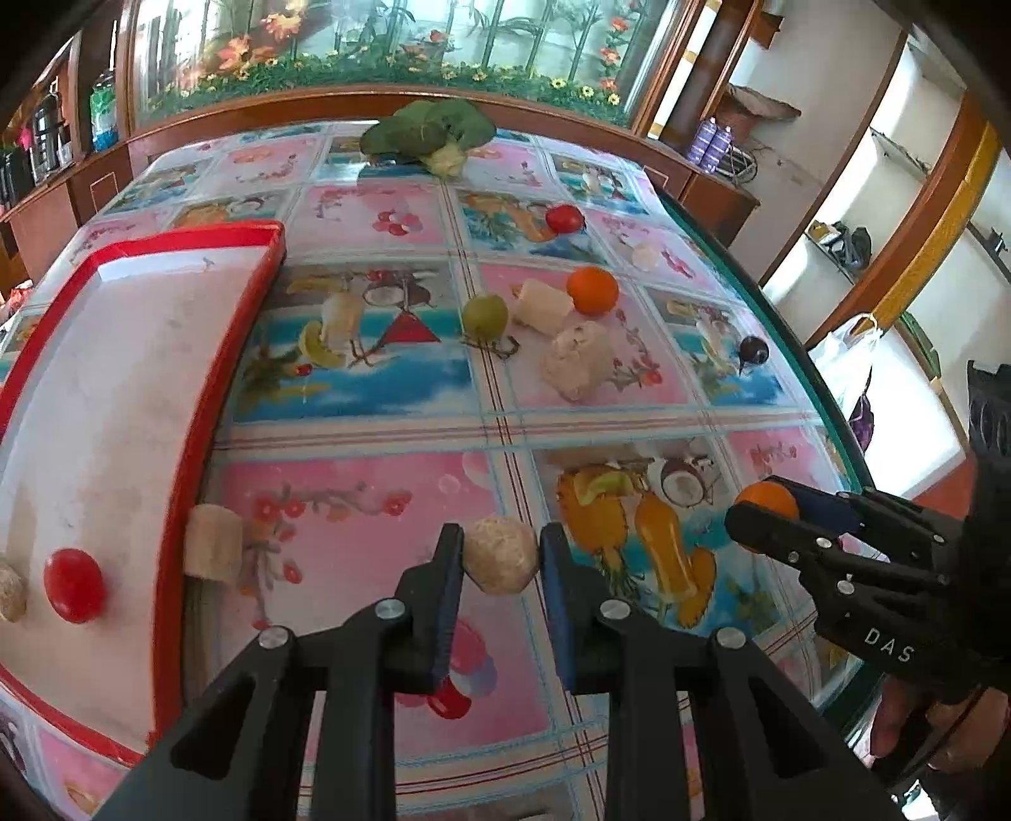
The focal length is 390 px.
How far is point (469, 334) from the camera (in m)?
0.206
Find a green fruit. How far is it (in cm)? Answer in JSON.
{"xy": [486, 314], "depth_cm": 19.9}
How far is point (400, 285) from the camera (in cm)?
22.4
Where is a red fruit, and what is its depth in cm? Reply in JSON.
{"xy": [563, 218], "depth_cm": 29.9}
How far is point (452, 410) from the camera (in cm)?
18.4
